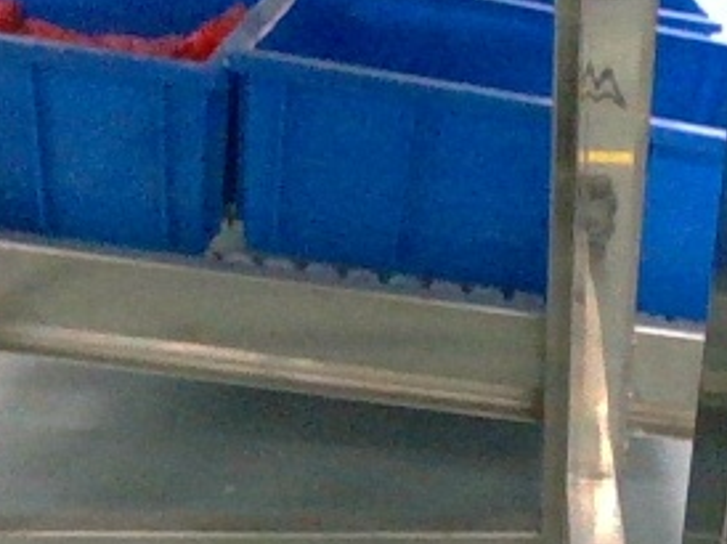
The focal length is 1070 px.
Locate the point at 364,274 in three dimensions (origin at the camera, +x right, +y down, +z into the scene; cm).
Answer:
(0.3, 0.4, 90.2)

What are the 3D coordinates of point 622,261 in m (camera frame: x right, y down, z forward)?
(0.177, -0.007, 0.718)

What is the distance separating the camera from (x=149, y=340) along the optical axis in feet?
2.95

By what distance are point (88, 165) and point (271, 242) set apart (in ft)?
0.51

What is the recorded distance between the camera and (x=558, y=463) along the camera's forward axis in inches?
31.51

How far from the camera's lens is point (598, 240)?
0.71 meters

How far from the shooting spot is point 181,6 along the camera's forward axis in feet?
3.75

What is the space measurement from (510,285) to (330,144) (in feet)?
0.63

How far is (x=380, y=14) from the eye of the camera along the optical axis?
3.693ft

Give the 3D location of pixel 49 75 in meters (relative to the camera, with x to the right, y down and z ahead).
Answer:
(-0.238, -0.148, 0.865)

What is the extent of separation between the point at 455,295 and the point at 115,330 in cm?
27.9

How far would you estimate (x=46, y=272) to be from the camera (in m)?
0.88

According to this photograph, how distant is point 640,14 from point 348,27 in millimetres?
515

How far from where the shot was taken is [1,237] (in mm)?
881

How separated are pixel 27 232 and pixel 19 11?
1.077 ft

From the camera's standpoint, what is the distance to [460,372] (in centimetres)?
88.6

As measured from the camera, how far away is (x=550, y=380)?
78.7 centimetres
